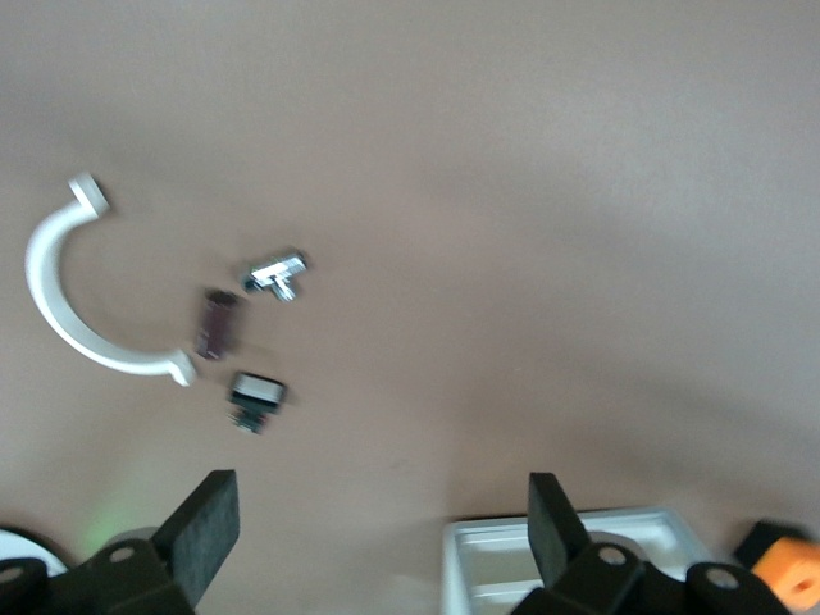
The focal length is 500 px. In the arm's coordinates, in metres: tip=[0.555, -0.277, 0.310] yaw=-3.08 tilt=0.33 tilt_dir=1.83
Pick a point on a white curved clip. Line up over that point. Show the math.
White curved clip: pixel (59, 309)
Where the gripper would land: (378, 244)
Error right in the picture ≈ -0.293 m
Error up in the picture ≈ -0.048 m
Picture right, in the arm's axes = (cos(yaw), sin(yaw)) = (cos(-3.08), sin(-3.08)) = (-0.998, -0.062)
Picture up, in the arm's axes = (-sin(yaw), cos(yaw)) = (0.062, -0.998)
Move = error right · picture right + error up · picture up = -0.293 · (-0.998, -0.062) + (-0.048) · (0.062, -0.998) = (0.289, 0.066) m
Goal = tip + move = (0.555, -0.277) + (0.289, 0.066) = (0.844, -0.211) m
Distance to move = √(0.289² + 0.066²) = 0.296 m
Lined up to begin with (within 0.02 m)? 0.296 ≥ 0.02, so no
